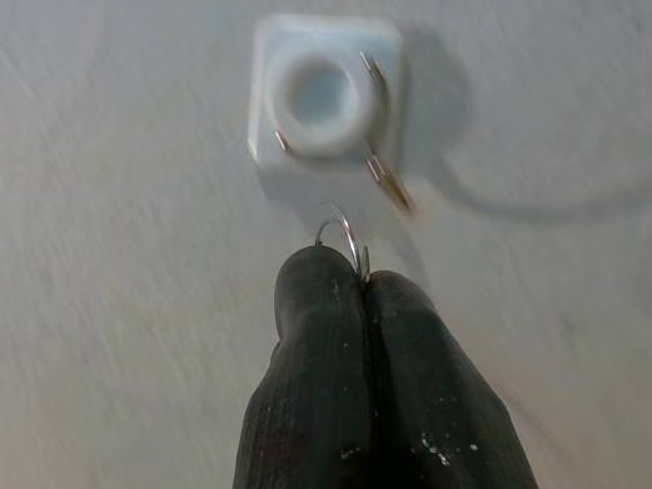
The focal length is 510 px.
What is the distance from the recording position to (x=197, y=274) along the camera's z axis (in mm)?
169

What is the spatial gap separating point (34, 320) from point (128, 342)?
0.039 m

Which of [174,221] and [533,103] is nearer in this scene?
[533,103]

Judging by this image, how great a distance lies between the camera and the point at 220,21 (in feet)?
0.505

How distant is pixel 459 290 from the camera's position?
0.502 ft

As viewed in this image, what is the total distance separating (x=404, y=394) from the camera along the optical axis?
63 millimetres

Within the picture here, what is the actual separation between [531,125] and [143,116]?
118 mm

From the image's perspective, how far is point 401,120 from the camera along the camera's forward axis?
0.483 ft

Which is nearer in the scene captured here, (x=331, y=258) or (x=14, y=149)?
(x=331, y=258)

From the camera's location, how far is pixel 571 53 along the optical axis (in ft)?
0.448

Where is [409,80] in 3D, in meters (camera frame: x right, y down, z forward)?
(0.024, -0.046, 0.145)

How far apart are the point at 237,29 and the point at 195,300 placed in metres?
0.087

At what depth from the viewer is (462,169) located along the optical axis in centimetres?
14.7

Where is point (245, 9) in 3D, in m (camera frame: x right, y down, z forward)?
(-0.024, -0.070, 0.152)

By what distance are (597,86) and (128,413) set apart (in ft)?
0.605

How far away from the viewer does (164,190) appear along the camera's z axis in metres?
0.167

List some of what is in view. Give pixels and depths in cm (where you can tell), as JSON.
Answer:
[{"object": "thin key ring", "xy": [344, 236]}, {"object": "hook", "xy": [386, 179], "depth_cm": 15.0}]

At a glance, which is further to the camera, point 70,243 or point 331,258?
point 70,243
